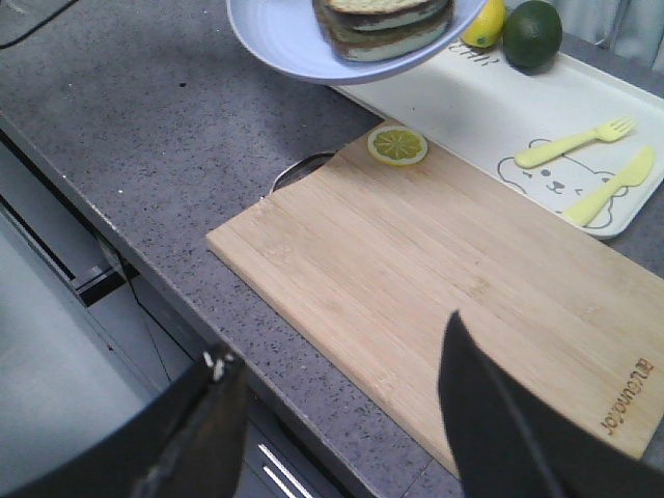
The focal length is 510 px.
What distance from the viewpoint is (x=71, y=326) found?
4.272ft

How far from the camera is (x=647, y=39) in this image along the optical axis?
0.648 metres

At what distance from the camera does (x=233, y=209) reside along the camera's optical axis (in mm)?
455

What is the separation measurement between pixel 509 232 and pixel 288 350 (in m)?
0.212

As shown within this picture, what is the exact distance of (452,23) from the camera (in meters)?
0.414

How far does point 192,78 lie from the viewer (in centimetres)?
58.2

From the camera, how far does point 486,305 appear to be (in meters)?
0.386

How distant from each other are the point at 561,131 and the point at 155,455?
0.576 metres

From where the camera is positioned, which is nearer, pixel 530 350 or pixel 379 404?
pixel 379 404

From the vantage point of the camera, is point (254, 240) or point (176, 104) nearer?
point (254, 240)

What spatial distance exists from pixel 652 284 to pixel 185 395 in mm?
426

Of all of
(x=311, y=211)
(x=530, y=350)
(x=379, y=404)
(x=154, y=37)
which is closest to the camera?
(x=379, y=404)

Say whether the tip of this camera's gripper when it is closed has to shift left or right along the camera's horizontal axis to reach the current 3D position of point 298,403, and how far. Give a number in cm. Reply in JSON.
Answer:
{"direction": "left", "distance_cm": 2.4}

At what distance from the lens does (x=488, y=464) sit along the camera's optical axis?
8.5 centimetres

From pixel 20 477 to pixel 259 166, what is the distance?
3.259ft

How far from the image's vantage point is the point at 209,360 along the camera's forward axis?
101 mm

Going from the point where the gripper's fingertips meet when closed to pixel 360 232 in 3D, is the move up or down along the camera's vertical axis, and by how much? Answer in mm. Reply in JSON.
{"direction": "up", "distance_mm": 35}

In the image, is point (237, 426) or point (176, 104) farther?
point (176, 104)

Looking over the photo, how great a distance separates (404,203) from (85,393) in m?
1.049

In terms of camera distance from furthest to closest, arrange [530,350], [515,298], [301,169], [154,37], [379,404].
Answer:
[154,37], [301,169], [515,298], [530,350], [379,404]

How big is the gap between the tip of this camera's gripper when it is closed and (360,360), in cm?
24.1

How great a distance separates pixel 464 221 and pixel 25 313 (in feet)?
4.159

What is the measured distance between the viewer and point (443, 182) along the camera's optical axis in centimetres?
47.1

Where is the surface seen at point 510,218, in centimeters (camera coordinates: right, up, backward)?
(15.9, 1.6, -44.6)

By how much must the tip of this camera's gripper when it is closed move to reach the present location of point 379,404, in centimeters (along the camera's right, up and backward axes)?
(3.1, -7.9, -22.5)

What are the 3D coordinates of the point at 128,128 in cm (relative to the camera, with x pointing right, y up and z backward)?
(-20.2, 11.0, -51.8)

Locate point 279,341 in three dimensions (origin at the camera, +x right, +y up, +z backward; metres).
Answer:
(-0.036, -0.077, -0.373)
